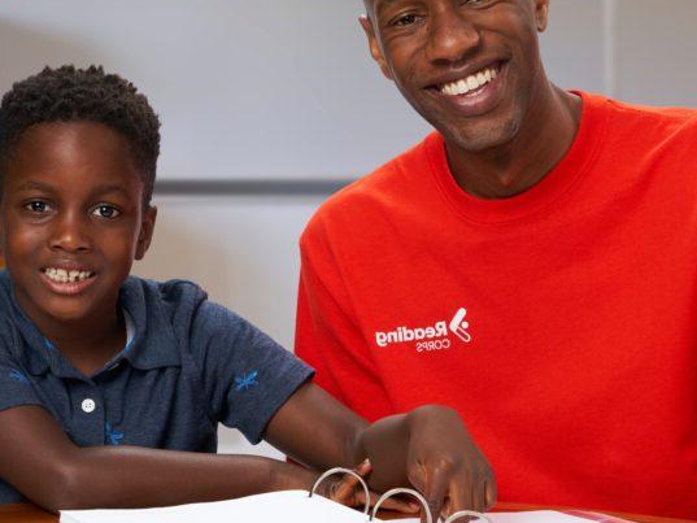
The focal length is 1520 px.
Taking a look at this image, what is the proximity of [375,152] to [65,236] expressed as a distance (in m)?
3.62

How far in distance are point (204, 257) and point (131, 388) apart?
345cm

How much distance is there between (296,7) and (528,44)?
3.50 metres

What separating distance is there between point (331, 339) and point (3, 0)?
3597mm

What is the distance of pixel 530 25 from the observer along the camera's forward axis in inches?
69.3

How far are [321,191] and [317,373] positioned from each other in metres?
3.32

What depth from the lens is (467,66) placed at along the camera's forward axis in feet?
5.63

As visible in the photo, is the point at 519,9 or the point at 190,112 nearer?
the point at 519,9

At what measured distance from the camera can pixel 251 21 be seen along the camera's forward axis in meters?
5.17

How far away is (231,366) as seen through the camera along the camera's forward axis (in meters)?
1.74

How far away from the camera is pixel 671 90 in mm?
5155

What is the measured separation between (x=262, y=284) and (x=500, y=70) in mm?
3467

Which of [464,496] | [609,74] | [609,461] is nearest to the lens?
[464,496]

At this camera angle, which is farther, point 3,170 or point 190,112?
point 190,112

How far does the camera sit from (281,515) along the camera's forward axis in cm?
127

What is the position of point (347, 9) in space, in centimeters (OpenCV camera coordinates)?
(0, -86, 517)

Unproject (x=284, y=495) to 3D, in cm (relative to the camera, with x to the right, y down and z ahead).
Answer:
(-6, 21, 137)

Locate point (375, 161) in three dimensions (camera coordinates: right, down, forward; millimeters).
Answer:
(94, -344, 5228)

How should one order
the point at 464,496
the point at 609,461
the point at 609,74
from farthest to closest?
the point at 609,74 → the point at 609,461 → the point at 464,496

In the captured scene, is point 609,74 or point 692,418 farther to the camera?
point 609,74

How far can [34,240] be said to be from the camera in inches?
64.9

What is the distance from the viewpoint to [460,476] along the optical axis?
4.33ft

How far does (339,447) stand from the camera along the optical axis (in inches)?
65.5
